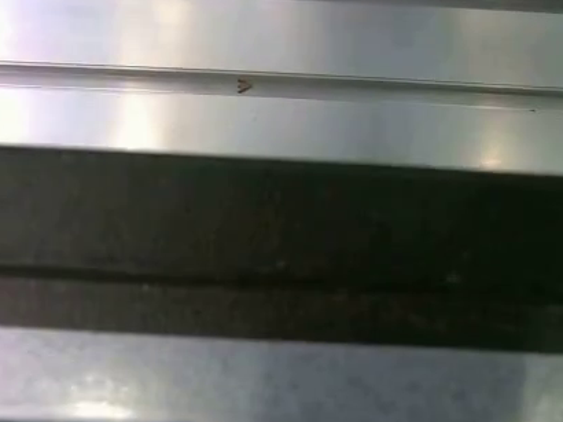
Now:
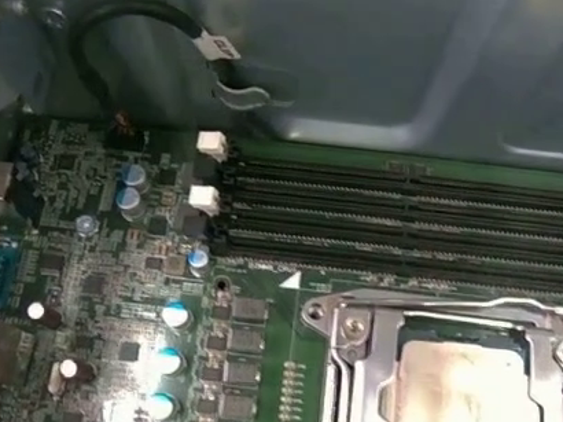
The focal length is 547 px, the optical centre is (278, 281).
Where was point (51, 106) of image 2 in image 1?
out of view
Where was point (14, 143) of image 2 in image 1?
out of view
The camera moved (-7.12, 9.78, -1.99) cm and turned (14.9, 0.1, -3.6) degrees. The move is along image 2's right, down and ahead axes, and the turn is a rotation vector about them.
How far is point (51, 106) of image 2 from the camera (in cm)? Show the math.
In image 1: out of view, so can't triangulate
Depth ≈ 19.5 cm
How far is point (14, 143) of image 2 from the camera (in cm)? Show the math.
In image 1: out of view, so can't triangulate
Depth ≈ 19.5 cm
